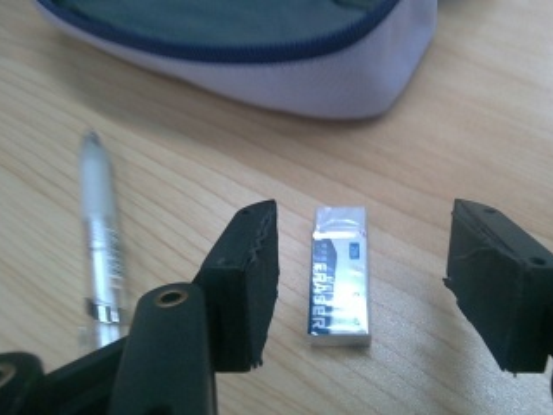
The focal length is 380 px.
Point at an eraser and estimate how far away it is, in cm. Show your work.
Position in the image: (339, 275)
Edges: (339, 206), (339, 344)
Size in the image = 344 - 206 = 138 px
Real size ≈ 4.4 cm
Depth = focal length · real size / size in the image = 380 · 4.4 / 138 = 12.1 cm
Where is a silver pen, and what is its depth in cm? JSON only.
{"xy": [101, 251], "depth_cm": 12.7}
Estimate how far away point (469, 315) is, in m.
0.087
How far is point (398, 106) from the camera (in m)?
0.167
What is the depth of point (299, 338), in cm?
11.4
